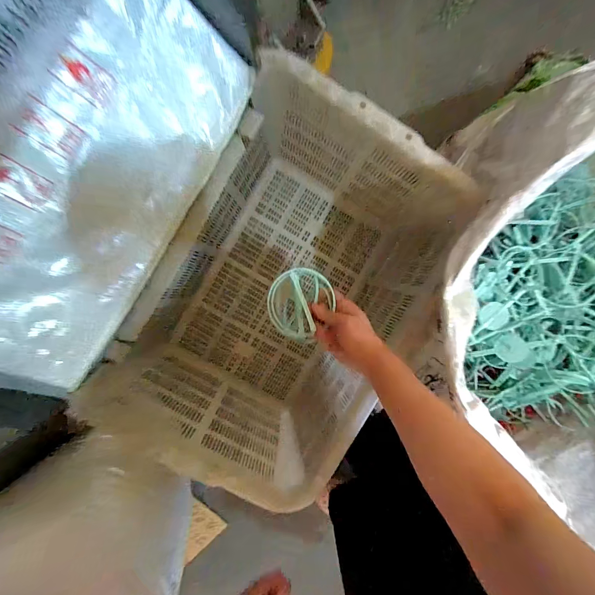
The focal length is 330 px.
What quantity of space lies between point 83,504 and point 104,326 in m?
0.29

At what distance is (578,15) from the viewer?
2.997 ft

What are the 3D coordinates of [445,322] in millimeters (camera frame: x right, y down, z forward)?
(178, 31, 386)

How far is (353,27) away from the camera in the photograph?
0.77m

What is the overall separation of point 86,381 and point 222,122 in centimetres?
44.6

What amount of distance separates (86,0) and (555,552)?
73.4 centimetres

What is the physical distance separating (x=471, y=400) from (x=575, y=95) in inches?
14.82

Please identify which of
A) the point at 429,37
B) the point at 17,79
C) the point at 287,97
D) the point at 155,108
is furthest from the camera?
the point at 429,37

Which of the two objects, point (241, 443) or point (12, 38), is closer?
point (12, 38)

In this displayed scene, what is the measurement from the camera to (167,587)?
19.88 inches

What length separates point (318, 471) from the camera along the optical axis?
1.765 ft

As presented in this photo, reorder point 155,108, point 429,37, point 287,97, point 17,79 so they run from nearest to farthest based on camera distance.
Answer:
point 17,79 → point 155,108 → point 287,97 → point 429,37

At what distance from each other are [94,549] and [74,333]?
0.35 m

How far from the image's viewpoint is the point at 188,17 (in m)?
0.45

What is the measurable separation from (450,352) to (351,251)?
432mm

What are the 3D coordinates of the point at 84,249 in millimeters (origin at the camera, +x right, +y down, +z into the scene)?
(-304, -68, 480)

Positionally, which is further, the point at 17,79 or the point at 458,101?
the point at 458,101

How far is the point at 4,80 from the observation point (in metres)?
0.40

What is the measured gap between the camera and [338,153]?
0.62 meters

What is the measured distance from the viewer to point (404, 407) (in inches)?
14.65

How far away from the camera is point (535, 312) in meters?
0.51

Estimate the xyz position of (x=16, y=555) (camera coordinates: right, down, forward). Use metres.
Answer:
(-0.357, 0.329, 0.413)

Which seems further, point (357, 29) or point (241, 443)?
point (357, 29)
